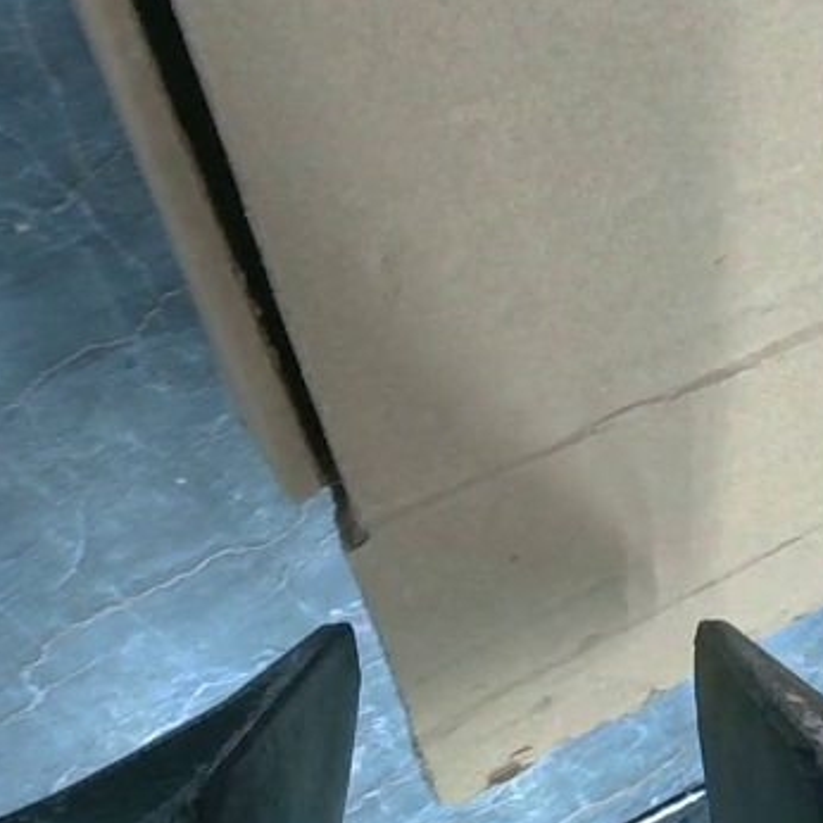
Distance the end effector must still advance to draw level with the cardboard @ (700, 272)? approx. 28 mm
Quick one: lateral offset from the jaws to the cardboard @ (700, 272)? right: 26 mm
